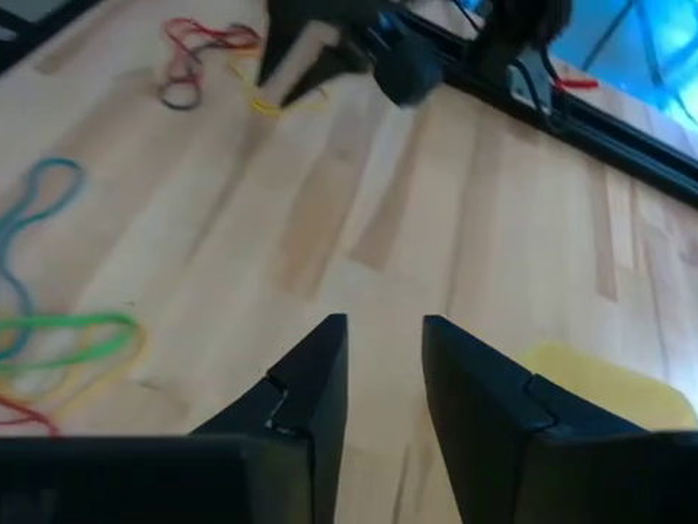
What's the distance from my viewpoint to the spot at 602,386? approx. 31.9 centimeters
I want to know how far the spot at 182,67 is from the camera. approx. 40.9 centimeters
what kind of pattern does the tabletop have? wood planks in lighter and darker tones
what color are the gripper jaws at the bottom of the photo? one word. black
Tell me if the spot at 466,315 is farther away than the spot at 687,288. (Y/N) N
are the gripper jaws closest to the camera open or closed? open, with a gap between them
